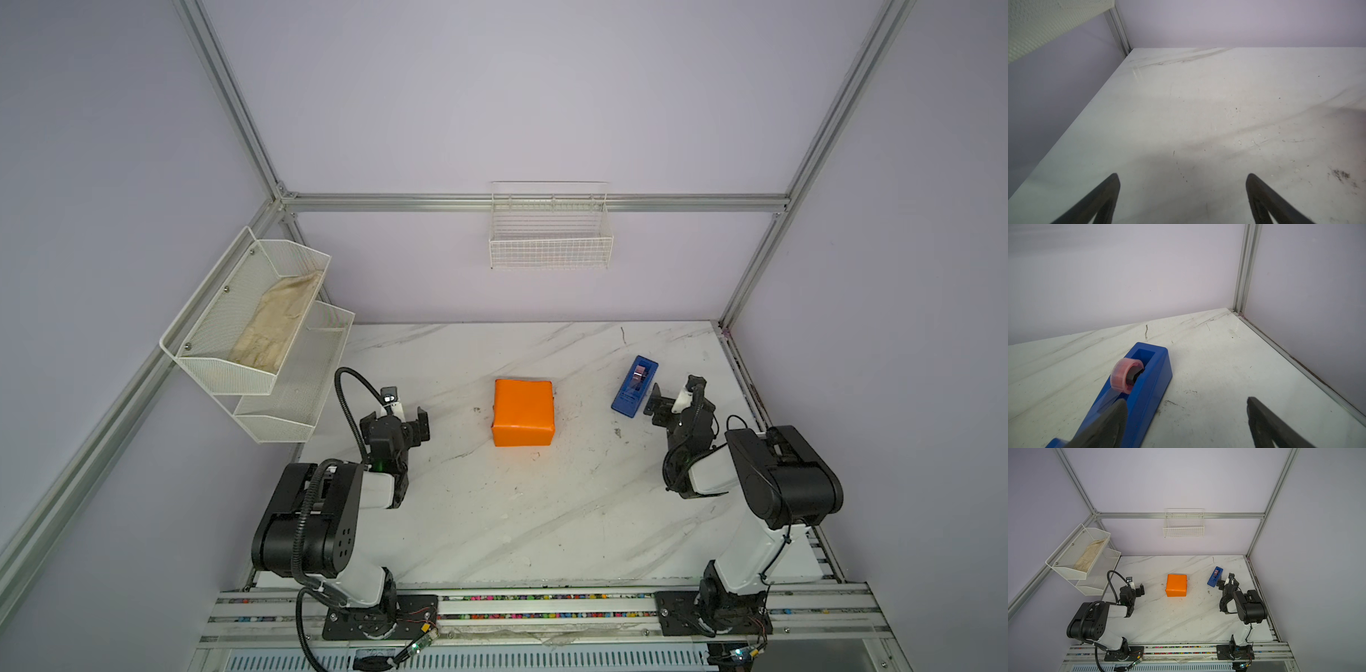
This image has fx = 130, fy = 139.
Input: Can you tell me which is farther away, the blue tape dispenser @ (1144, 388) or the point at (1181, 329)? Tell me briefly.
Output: Probably the point at (1181, 329).
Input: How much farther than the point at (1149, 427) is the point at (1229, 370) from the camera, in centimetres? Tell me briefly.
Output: Around 6.6cm deeper.
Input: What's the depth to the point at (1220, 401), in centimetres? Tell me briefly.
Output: Around 19.3cm.
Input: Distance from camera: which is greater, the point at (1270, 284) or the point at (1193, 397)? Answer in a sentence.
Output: The point at (1270, 284) is further.
